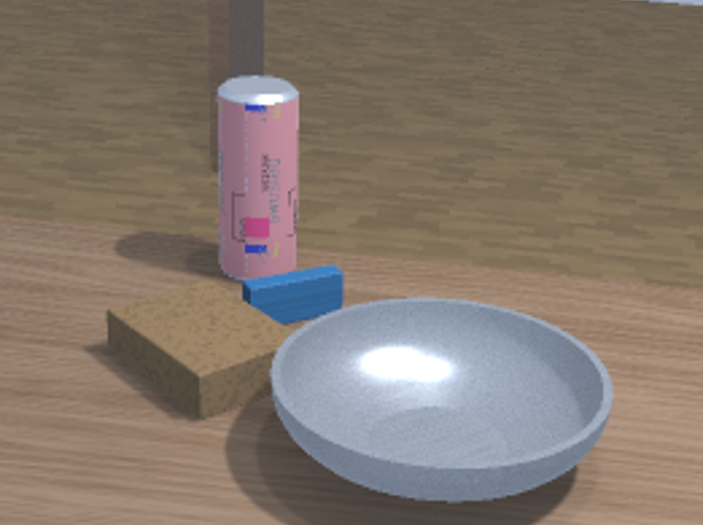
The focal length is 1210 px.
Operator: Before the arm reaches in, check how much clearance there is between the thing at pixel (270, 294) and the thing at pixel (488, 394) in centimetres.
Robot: 7.7 centimetres.
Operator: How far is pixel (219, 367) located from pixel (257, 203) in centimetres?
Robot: 17.0 centimetres.
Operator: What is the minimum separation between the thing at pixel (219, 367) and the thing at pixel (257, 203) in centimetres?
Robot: 5.6 centimetres.
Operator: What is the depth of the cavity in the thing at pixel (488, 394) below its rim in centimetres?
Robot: 4.5 centimetres.
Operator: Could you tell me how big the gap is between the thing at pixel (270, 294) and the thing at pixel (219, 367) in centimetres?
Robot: 1.1 centimetres.
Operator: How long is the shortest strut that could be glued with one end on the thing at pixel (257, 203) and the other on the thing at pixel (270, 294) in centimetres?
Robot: 4.4 centimetres.
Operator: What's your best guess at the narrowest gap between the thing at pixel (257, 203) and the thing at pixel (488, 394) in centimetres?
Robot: 13.3 centimetres.
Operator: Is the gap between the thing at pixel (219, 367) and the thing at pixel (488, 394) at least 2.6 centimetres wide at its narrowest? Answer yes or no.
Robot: No.
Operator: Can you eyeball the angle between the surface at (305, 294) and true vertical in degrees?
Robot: 1°.
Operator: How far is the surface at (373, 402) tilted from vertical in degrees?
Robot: 68°.
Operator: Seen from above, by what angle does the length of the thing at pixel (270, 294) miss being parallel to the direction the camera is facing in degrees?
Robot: 62°.
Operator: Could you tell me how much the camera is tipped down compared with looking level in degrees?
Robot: 24°.
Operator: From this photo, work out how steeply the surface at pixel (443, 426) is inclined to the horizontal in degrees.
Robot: 0°.
